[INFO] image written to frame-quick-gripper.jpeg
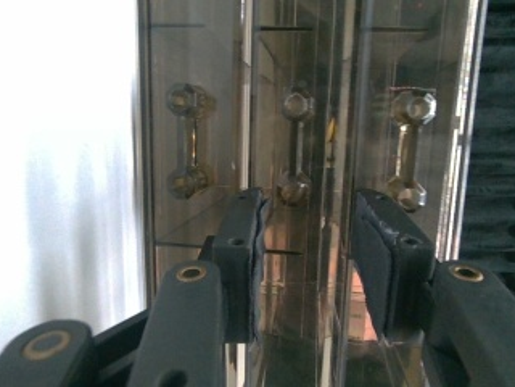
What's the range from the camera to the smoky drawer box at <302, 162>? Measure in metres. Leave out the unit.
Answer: 0.094
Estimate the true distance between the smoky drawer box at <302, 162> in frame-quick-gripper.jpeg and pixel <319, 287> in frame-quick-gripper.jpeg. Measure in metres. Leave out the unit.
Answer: 0.037
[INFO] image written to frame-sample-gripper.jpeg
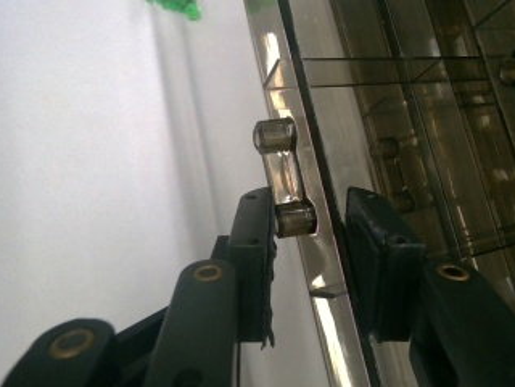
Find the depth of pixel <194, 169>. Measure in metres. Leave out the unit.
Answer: 0.152
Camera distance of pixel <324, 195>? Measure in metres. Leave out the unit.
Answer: 0.090
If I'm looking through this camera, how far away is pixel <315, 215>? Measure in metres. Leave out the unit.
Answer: 0.091
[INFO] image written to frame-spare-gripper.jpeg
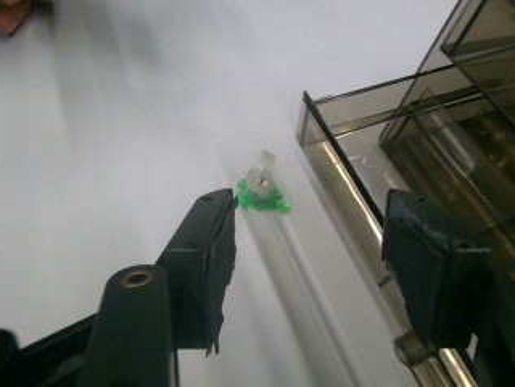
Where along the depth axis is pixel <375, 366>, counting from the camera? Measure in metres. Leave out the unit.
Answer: 0.148
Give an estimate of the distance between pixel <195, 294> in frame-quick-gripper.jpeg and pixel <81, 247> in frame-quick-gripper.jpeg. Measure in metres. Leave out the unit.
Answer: 0.047
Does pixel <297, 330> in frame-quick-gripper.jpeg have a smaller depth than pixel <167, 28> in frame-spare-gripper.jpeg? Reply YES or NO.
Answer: YES
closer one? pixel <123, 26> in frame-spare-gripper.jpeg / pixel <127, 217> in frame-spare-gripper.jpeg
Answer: pixel <127, 217> in frame-spare-gripper.jpeg
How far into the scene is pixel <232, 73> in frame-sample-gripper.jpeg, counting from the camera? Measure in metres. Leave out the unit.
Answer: 0.166
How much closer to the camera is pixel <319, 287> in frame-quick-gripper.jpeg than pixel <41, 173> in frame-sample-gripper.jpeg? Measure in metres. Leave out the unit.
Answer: 0.038
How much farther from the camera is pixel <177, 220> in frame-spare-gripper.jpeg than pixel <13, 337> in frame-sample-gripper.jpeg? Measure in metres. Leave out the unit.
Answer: 0.053
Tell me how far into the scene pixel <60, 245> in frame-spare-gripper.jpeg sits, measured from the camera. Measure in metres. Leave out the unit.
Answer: 0.166
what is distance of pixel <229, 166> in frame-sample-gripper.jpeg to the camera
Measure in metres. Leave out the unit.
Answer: 0.156
